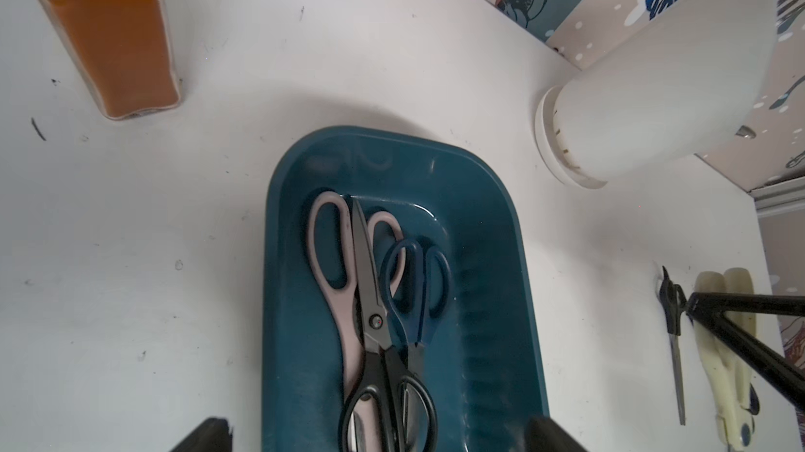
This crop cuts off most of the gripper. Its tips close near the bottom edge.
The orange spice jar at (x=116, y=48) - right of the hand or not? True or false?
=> false
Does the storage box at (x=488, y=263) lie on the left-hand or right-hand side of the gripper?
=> Right!
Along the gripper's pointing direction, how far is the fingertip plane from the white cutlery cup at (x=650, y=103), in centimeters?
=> 22.2 centimeters or so.
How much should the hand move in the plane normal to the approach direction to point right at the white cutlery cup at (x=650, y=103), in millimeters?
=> Move 221 millimeters right and 65 millimeters up.
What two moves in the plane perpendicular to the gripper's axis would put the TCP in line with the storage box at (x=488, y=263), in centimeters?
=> In the gripper frame, pointing the fingers straight at the storage box at (x=488, y=263) calls for a shift of 8.0 centimeters right and 3.0 centimeters down.
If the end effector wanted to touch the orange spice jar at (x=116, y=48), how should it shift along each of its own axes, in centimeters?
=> Move the gripper 11.9 centimeters left, 9.6 centimeters up and 10.8 centimeters forward.
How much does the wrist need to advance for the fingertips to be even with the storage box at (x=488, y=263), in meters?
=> Approximately 0.144 meters.
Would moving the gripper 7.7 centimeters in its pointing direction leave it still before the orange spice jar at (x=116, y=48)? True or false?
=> true
